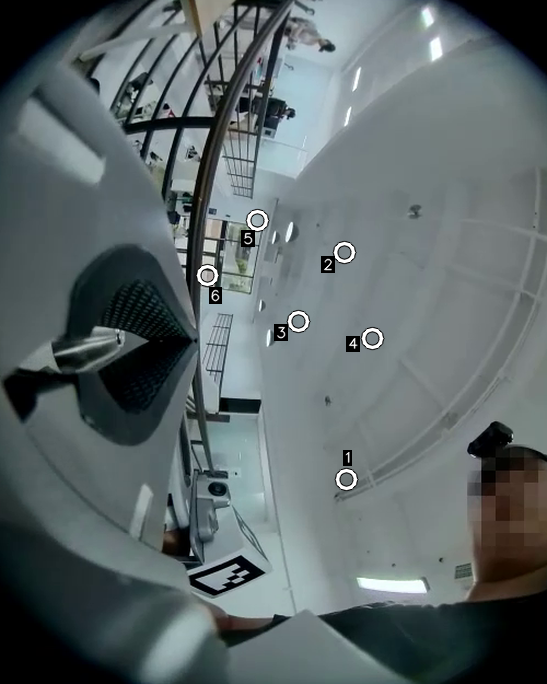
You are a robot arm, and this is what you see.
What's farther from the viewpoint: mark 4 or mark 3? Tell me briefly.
Mark 3 is farther.
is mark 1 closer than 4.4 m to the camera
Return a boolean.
True
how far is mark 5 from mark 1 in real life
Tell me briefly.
Around 8.70 m, point to point.
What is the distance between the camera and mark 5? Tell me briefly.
5.86 m, roughly.
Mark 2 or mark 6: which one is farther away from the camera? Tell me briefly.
Mark 6, it's more distant.
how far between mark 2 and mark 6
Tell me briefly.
Around 5.76 m, point to point.
